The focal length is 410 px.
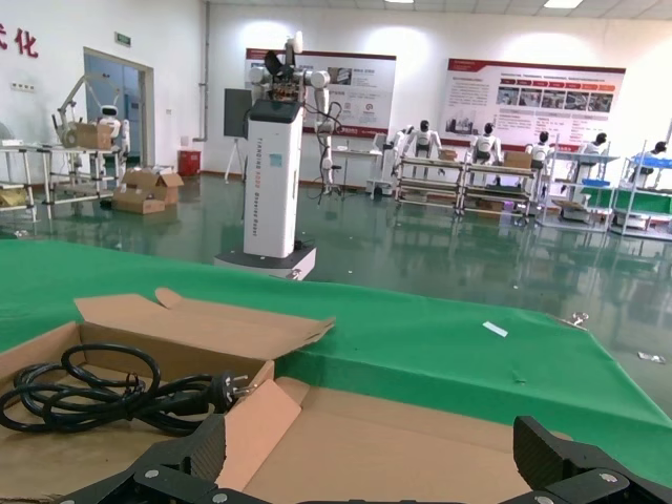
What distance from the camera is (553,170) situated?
5601 mm

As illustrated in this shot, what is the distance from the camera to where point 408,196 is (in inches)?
244.92

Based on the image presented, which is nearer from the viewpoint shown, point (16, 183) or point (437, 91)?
point (16, 183)

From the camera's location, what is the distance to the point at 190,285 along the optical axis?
0.77 meters

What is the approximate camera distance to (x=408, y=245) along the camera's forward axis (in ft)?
13.72

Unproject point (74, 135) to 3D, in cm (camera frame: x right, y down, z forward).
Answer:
(-295.3, -132.5, 454.9)

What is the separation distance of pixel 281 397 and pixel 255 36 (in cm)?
717.0

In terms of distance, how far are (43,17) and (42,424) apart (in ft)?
19.21

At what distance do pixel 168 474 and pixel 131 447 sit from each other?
12.18 inches

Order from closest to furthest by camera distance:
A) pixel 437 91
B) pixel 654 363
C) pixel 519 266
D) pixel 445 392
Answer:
pixel 445 392 < pixel 654 363 < pixel 519 266 < pixel 437 91

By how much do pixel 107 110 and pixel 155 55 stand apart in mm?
1413

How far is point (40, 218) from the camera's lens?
4.04 m

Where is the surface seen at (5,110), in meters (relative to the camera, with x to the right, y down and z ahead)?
(-3.549, -1.535, 4.342)

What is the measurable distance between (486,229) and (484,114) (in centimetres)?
209.7

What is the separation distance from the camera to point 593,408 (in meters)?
0.46

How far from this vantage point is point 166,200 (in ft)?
16.49

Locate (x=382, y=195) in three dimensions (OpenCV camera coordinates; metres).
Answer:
(0.692, -0.914, 6.427)

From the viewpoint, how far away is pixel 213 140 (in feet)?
22.99

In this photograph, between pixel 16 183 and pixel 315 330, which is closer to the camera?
pixel 315 330

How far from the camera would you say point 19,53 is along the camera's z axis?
439.2 cm

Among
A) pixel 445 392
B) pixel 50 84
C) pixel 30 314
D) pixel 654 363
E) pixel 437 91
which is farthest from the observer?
pixel 437 91

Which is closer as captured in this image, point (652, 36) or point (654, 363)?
point (654, 363)

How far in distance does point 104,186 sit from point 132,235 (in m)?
1.69
